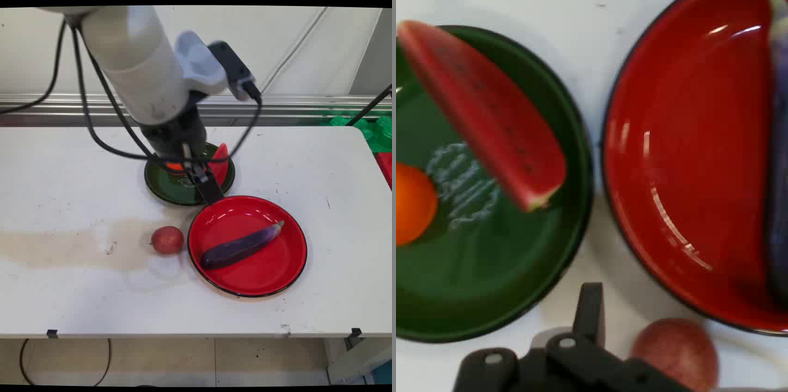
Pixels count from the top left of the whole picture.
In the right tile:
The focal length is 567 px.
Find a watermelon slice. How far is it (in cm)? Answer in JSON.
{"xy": [482, 114], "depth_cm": 34.5}
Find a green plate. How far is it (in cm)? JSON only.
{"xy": [464, 297], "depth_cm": 41.6}
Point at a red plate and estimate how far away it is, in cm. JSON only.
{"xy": [698, 161], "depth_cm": 40.5}
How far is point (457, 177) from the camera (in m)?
0.425
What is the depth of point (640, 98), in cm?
39.9
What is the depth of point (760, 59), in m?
0.403
